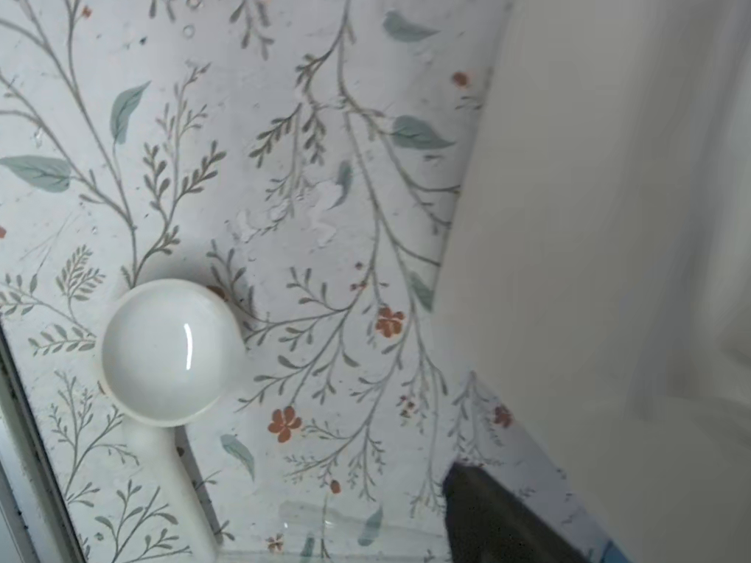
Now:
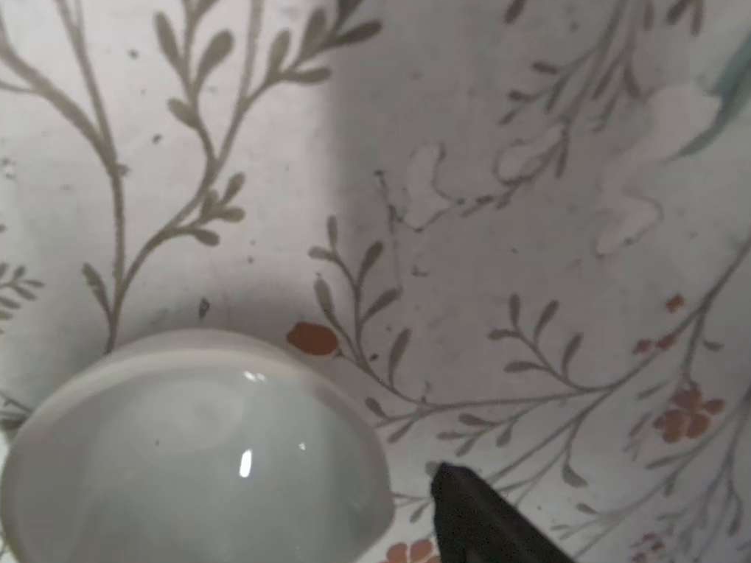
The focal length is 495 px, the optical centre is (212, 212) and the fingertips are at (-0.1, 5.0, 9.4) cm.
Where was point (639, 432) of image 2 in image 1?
[371, 332]
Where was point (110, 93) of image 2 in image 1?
[130, 201]
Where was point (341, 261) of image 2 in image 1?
[219, 257]
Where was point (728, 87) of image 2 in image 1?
[342, 181]
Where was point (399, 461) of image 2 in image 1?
[264, 356]
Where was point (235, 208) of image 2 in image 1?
[176, 239]
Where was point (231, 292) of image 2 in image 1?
[178, 273]
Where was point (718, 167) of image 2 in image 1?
[351, 210]
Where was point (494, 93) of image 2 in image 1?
[260, 190]
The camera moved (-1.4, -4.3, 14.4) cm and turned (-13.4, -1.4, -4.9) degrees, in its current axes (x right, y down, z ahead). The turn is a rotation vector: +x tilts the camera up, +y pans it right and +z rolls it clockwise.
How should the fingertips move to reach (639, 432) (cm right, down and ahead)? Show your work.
In image 1: (371, 332)
Lens distortion: small
With the camera's turn undone = (371, 332) rotated by (13.4, 1.4, 4.9) degrees = (374, 228)
Disparity in x = 374 - 639 = -265 px
Pixels from centre = 374 - 212 = 162 px
Depth = (focal length * move right - pixels from centre * move ahead) / disparity = (495 * (-1.4) - 162 * 14.4) / (-265) = (-693 - 2332.8) / (-265) = -3025.8 / (-265) = 11.4 cm
Right of the camera ≈ 9.9 cm
Down from the camera ≈ 4.8 cm
Offset = (right, down, depth) - fingertips = (9.9, 4.8, 11.4) - (-0.1, 5.0, 9.4) = (10.0, -0.2, 2.0) cm
Would closing now pinch that exact spot? no
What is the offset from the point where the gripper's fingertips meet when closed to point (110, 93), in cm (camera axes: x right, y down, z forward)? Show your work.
In image 1: (130, 201)
Lens distortion: small
With the camera's turn undone = (130, 201) rotated by (13.4, 1.4, 4.9) degrees = (146, 76)
Disparity in x = 146 - 110 = 36 px
Pixels from centre = 146 - 212 = -66 px
Depth = (focal length * move right - pixels from centre * move ahead) / disparity = (495 * (-1.4) - (-66) * 14.4) / 36 = (-693 - (-950.4)) / 36 = 257.4 / 36 = 7.1 cm
Right of the camera = (x - centre x) * depth / focal length = (110 - 212) * 7.1 / 495 = -1.5 cm
Down from the camera = (y - centre y) * depth / focal length = (93 - 212) * 7.1 / 495 = -1.7 cm
Offset = (right, down, depth) - fingertips = (-1.5, -1.7, 7.1) - (-0.1, 5.0, 9.4) = (-1.4, -6.7, -2.3) cm
Would closing now pinch that exact spot? no
